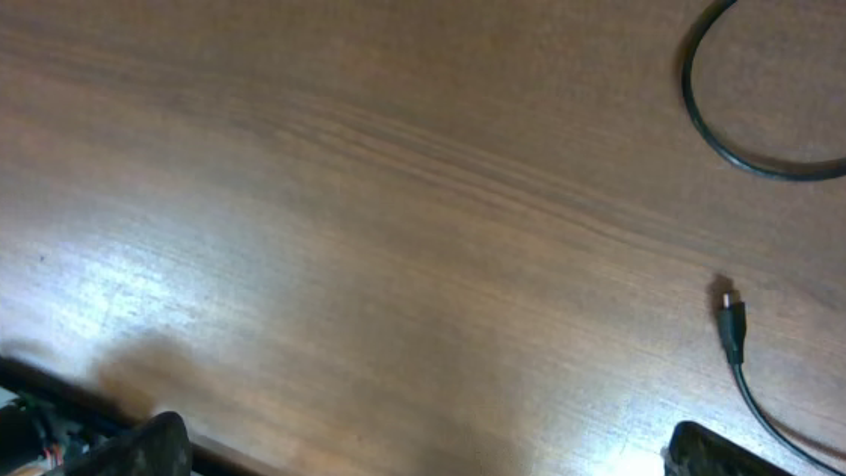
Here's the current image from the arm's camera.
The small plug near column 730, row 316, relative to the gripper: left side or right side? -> right
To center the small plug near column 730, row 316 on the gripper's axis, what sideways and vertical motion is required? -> Right 0.205 m and down 0.099 m.
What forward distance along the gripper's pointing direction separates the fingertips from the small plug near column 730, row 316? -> 0.225 m.
